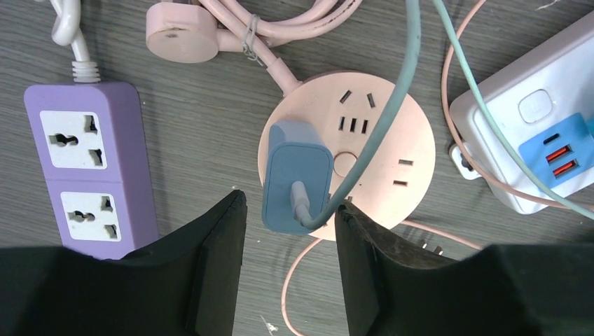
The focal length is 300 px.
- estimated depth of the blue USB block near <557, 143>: 6.3 inches
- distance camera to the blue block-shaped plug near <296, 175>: 4.9 inches
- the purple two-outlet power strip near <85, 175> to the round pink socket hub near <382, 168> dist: 6.9 inches
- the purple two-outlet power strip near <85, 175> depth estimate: 7.1 inches
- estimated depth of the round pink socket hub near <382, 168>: 6.8 inches
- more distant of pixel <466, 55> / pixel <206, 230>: Pixel <466, 55>
